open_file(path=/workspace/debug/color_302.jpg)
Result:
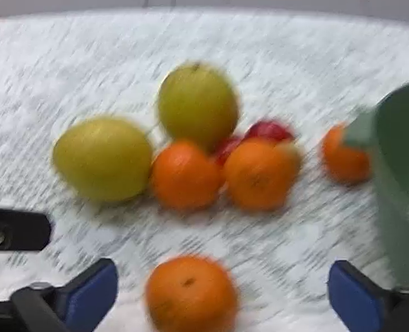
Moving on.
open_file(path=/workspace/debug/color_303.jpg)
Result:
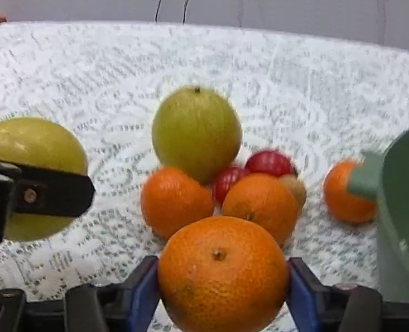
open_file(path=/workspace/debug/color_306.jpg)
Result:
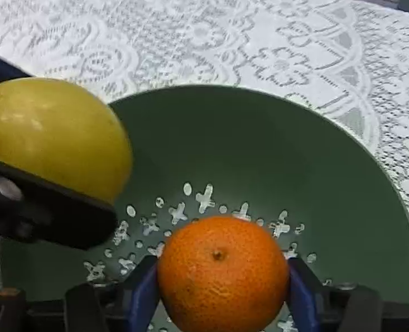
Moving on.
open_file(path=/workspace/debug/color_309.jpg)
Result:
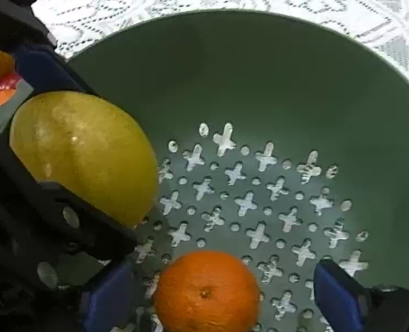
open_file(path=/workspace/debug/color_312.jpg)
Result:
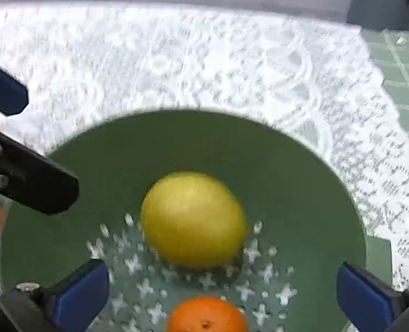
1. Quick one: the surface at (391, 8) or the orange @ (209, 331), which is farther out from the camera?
the surface at (391, 8)
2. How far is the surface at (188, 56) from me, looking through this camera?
49 centimeters
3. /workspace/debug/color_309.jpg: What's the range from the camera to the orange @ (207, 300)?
17 centimeters
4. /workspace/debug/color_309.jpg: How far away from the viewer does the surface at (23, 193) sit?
10 centimeters
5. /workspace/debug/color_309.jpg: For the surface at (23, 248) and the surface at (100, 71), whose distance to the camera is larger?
the surface at (100, 71)
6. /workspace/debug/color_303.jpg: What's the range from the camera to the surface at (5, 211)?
11 centimeters
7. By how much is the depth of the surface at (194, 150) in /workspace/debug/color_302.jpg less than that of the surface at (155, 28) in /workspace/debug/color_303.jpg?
34 centimeters
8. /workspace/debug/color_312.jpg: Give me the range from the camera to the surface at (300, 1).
153 centimeters
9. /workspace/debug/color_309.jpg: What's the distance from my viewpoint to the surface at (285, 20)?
20 centimeters
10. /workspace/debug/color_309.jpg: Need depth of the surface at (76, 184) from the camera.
15 centimeters
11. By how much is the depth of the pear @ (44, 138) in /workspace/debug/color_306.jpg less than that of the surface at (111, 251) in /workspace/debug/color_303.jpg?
13 centimeters
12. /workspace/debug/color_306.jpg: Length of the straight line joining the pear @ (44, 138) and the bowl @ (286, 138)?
16 centimeters
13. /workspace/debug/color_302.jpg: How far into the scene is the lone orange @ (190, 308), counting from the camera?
18 centimeters
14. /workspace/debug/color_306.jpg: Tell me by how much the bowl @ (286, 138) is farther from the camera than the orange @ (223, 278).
13 centimeters
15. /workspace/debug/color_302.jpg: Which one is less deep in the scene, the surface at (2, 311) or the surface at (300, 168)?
the surface at (2, 311)
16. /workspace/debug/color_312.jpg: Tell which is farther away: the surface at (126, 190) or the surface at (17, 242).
the surface at (126, 190)
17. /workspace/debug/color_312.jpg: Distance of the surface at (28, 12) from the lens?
58 centimeters
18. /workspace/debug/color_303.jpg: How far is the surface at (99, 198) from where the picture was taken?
30 centimeters
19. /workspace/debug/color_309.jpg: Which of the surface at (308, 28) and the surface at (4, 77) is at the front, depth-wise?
the surface at (308, 28)
